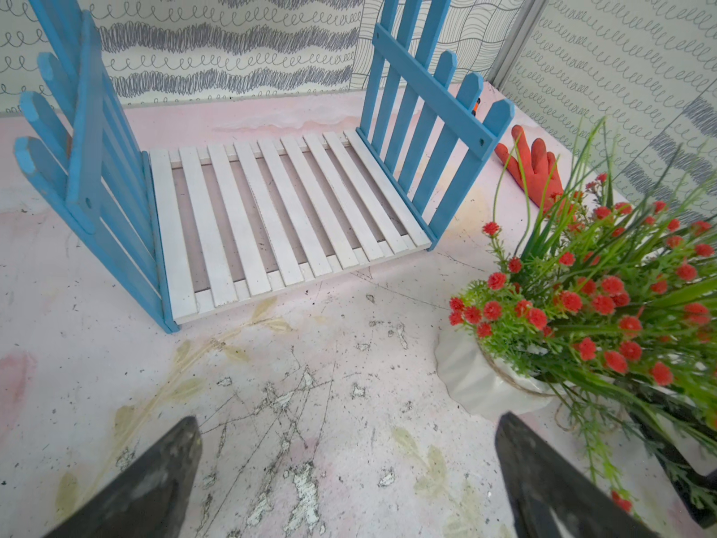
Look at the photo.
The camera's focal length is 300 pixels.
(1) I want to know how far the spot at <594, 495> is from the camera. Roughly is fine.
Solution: ~0.07m
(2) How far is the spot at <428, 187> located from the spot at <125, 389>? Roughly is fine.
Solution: ~0.33m
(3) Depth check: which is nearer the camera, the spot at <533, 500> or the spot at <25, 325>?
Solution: the spot at <533, 500>
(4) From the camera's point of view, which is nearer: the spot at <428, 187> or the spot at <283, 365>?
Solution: the spot at <283, 365>
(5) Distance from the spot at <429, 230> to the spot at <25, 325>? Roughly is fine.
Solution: ~0.38m
